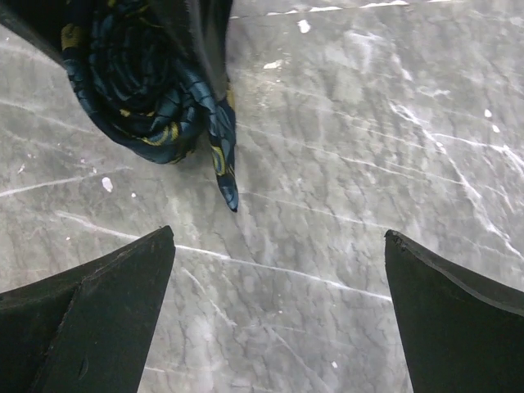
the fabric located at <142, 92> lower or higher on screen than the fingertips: higher
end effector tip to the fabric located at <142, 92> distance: 8.7 cm
